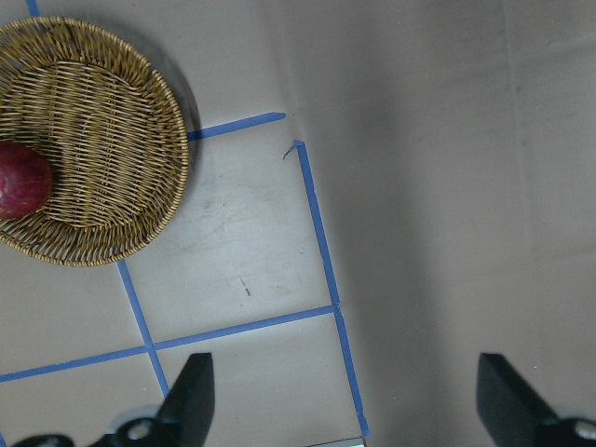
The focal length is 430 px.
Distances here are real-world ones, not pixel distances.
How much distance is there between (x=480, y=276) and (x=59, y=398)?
54.3 cm

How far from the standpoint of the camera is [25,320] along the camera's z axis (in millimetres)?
518

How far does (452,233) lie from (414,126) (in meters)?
0.13

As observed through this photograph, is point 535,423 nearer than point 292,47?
Yes

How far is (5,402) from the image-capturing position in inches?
21.43

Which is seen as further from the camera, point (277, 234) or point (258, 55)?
point (277, 234)

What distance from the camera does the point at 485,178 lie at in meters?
0.48

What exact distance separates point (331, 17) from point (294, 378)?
419 millimetres

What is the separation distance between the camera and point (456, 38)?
45.1 centimetres

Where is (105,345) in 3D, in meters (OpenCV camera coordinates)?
(-0.238, 0.146, 0.526)

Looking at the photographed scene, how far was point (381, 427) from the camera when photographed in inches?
21.98

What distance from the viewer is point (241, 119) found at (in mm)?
466

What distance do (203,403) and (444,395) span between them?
0.49 metres

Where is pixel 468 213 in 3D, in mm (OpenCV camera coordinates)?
(192, -13, 494)

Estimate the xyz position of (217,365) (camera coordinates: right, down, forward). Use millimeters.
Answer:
(-103, 174, 535)

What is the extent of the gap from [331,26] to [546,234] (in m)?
0.34

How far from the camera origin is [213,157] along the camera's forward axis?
475 mm

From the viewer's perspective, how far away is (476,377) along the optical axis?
1.780 ft

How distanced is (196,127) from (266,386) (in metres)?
0.33

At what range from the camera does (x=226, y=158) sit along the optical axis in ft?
1.56

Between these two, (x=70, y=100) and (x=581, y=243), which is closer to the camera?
(x=70, y=100)

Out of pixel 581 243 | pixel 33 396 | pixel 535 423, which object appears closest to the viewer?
pixel 535 423

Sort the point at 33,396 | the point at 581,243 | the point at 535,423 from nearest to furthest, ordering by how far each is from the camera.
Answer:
the point at 535,423 → the point at 581,243 → the point at 33,396
